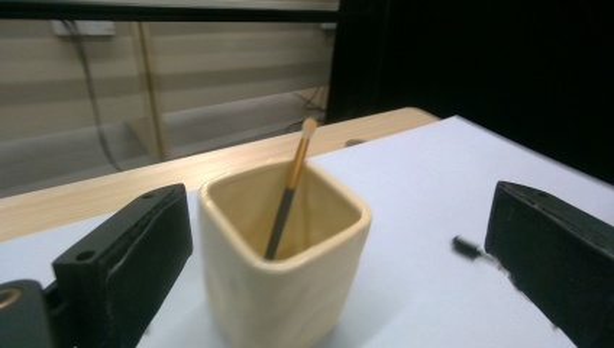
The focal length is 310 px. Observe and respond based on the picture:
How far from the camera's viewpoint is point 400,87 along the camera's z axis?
4.667 ft

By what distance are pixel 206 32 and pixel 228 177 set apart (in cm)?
132.9

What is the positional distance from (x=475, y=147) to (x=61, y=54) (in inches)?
49.59

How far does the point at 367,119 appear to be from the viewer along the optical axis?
23.95 inches

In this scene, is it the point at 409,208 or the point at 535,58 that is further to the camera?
the point at 535,58

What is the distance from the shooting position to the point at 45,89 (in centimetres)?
105.2

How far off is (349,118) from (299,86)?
0.404 metres

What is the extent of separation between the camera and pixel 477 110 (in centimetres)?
115.5

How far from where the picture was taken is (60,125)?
1131 millimetres

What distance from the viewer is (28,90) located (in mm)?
1023

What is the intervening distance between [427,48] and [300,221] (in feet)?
4.097

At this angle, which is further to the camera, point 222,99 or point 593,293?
point 222,99

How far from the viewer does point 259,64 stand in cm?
155.7

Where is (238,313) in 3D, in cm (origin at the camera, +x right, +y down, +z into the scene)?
(-3.8, 7.8, 17.3)

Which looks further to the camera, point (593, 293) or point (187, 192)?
point (187, 192)

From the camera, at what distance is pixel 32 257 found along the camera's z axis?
0.825 ft

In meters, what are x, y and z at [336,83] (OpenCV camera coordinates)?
(0.138, -0.410, 1.429)

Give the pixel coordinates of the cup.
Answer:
(286, 254)
